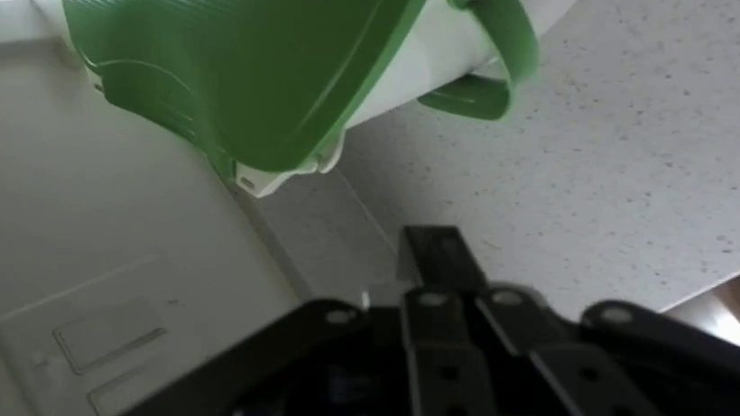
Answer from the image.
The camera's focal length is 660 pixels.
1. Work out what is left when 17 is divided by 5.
A remainder of 2
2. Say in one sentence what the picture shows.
The picture shows a black gripper pointing toward a pale speckled surface, with a green and white plastic object above it.
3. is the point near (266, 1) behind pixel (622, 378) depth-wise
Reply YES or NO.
YES
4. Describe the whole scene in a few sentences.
A green plastic object with a curved loop is at the top, attached to or resting against something white. Below it is a pale speckled surface, with a plain light-coloured panel on the left. The black jaws of a gripper reach in from the bottom edge.
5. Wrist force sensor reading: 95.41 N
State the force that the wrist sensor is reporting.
The wrist sensor is reporting a force of 95.41 N.
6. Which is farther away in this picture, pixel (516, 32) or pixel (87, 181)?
Pixel (87, 181)
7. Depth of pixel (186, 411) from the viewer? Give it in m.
Around 0.093 meters
